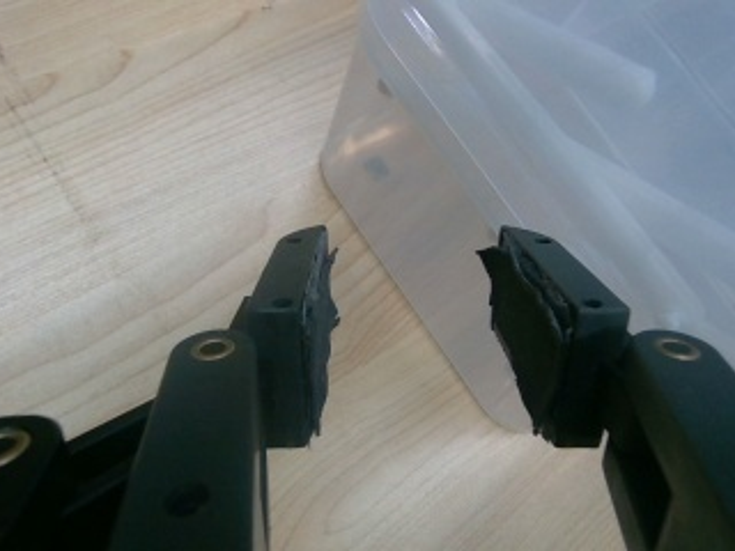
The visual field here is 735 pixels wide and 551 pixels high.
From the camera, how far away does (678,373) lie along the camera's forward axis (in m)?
0.066

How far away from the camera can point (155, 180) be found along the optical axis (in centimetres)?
21.8

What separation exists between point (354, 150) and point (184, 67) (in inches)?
3.95

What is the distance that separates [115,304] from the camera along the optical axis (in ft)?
0.653

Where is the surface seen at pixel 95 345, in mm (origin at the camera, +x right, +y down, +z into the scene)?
(-105, 27, 193)

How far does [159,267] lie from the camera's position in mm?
208

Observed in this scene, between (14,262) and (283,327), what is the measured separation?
0.560ft

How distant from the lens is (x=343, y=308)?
223mm

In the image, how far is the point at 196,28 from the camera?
24.5 cm

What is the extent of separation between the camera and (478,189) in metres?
0.143

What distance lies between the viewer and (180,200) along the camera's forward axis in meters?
0.218

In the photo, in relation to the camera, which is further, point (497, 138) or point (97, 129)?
point (97, 129)

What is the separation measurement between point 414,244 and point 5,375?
16.0 centimetres

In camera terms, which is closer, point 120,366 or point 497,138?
point 497,138

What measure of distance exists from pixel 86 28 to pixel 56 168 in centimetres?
7.2

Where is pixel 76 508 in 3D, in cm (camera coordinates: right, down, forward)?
(-3.4, 2.7, 5.8)

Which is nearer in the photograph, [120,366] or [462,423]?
[120,366]

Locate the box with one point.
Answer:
(600, 138)
